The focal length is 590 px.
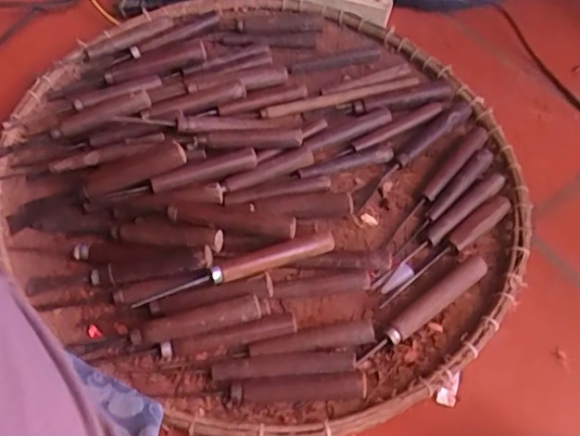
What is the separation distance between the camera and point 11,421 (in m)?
0.179

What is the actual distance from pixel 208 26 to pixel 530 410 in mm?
516

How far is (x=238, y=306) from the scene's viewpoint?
1.582 feet

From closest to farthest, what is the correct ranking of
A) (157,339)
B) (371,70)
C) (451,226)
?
(157,339) < (451,226) < (371,70)

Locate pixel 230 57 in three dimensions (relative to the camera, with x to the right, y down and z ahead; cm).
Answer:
(-6.9, -18.4, 68.4)

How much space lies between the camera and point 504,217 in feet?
1.896

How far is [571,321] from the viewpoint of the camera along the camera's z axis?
535 mm

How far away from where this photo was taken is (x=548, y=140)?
647 millimetres

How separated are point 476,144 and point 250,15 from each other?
12.00 inches

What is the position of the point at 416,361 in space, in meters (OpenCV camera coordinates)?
(0.106, 0.121, 0.500)

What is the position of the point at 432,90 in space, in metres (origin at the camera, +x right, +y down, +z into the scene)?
(0.154, -0.138, 0.651)

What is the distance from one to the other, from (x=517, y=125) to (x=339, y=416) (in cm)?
37.7

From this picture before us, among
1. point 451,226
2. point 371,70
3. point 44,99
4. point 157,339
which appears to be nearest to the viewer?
point 157,339

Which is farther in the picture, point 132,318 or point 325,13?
point 325,13

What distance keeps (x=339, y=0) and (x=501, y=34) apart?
0.188 metres

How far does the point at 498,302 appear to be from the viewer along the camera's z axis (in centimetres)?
51.4

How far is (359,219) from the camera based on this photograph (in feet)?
1.899

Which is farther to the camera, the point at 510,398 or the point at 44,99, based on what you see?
the point at 44,99

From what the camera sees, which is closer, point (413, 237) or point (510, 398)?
point (510, 398)

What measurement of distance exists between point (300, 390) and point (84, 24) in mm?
478

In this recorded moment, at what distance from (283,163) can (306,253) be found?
4.41 inches

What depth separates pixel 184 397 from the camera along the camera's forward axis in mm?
477

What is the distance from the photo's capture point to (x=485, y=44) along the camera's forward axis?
692mm
